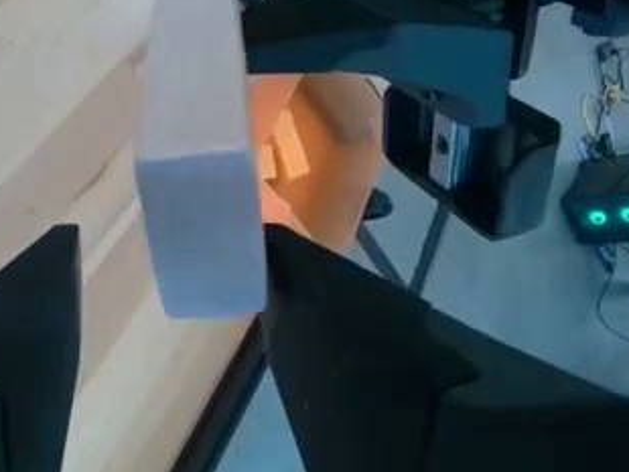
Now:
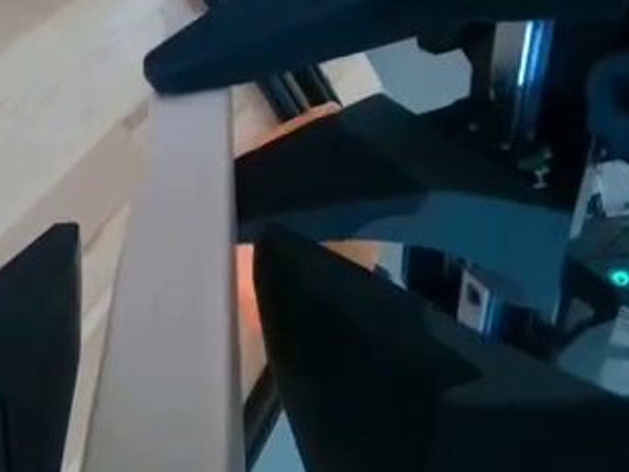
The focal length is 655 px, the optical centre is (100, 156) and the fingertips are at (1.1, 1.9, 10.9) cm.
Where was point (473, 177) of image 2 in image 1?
[435, 14]
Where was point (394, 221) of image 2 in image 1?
[369, 53]
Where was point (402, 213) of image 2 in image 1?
[376, 46]
